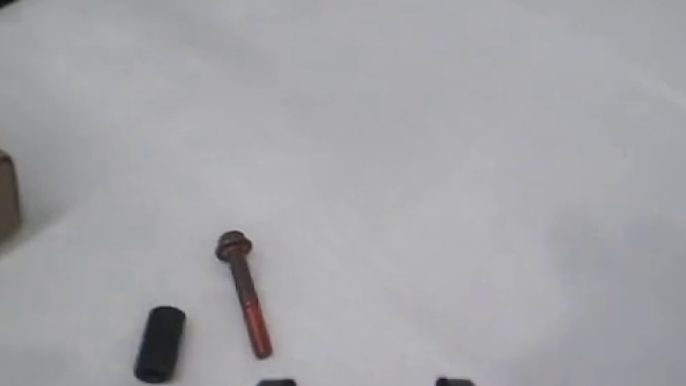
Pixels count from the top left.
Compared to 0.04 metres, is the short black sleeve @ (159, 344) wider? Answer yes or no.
No
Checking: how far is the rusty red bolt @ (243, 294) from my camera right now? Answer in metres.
0.338 metres.
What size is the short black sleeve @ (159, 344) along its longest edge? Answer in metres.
I make the short black sleeve @ (159, 344) about 0.036 metres.
